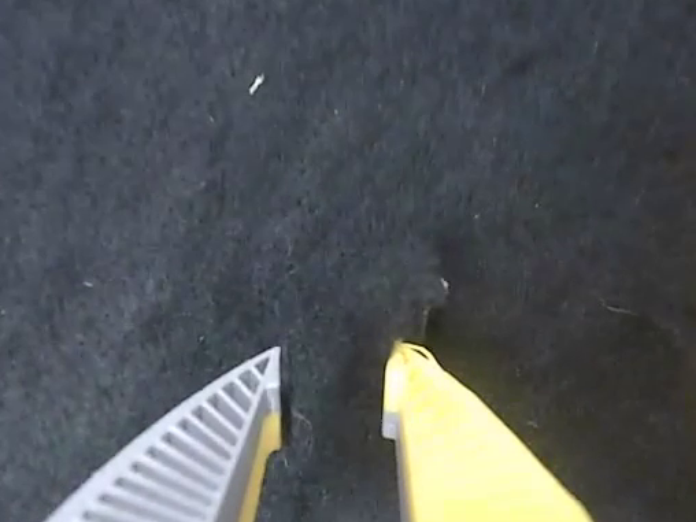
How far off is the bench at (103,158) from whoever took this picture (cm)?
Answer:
Approximately 14.1 cm.
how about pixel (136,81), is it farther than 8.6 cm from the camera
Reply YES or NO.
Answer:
YES.
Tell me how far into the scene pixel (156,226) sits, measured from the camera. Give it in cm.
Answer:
Approximately 14.1 cm.
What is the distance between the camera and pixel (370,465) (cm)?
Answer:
Approximately 14.4 cm.
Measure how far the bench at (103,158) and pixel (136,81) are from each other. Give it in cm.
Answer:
Approximately 1.9 cm.
